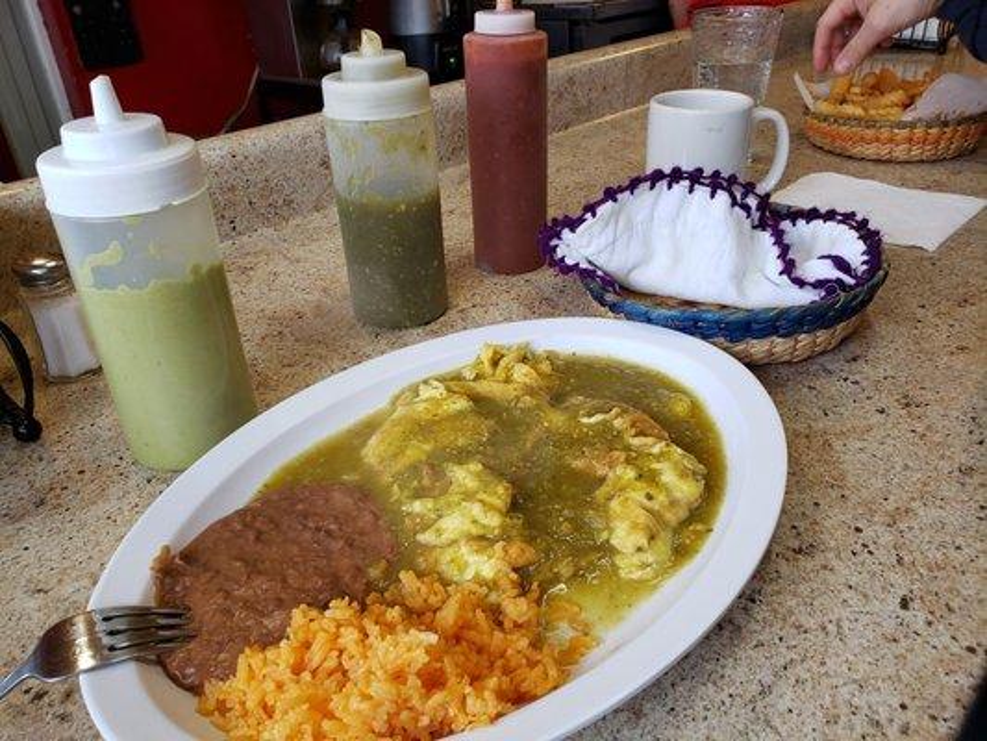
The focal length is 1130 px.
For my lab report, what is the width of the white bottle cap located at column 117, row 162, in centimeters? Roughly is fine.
7 cm.

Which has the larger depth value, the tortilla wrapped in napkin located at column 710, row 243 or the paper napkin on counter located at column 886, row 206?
The paper napkin on counter.

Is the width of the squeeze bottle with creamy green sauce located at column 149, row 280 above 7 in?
Nope.

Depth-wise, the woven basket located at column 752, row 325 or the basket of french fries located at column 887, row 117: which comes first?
The woven basket.

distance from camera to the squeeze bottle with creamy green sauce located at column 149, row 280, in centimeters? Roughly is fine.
59 cm.

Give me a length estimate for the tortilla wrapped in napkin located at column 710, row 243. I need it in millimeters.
209 mm.

